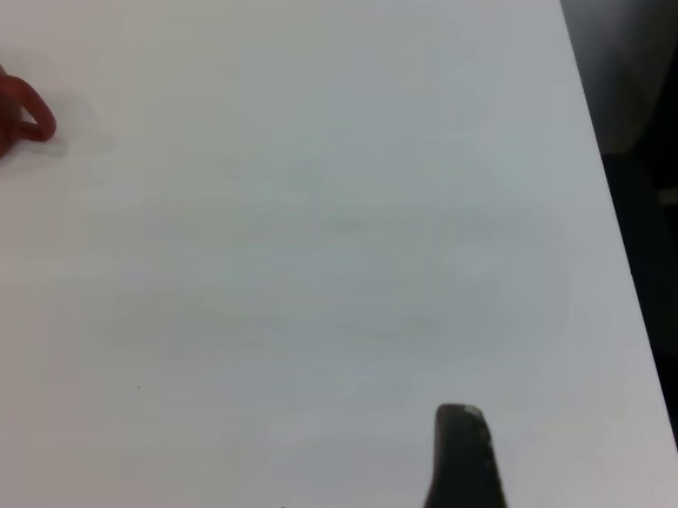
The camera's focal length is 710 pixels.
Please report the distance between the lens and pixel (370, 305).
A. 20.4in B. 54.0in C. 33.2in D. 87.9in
A

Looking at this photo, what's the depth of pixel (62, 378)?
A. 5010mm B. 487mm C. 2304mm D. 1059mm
B

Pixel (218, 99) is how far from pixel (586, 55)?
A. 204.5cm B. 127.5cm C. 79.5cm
C

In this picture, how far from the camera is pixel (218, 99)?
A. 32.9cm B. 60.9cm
B

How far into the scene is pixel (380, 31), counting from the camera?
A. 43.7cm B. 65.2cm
B

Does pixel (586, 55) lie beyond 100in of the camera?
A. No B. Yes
A

